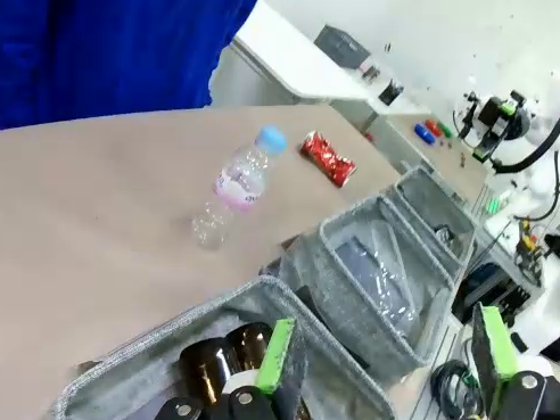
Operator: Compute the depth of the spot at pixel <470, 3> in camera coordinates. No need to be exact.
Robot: 195 cm
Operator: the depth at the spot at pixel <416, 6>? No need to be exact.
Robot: 209 cm
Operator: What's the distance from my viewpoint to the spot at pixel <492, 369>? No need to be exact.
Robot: 10 cm
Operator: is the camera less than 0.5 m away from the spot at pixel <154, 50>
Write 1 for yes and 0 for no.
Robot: 0
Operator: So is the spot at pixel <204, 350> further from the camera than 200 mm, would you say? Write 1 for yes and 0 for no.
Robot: 1
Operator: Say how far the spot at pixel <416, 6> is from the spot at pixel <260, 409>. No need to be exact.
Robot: 247 cm
